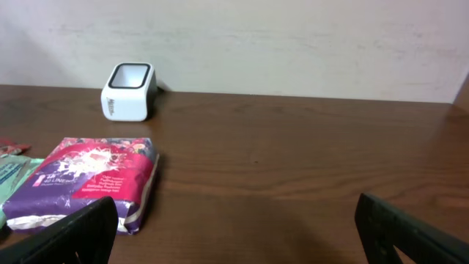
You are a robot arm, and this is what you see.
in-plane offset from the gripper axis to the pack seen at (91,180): Left by 6 in and down by 3 in.
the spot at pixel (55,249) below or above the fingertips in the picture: Below.
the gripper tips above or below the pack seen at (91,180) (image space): Below.
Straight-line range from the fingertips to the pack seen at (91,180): 9 in.
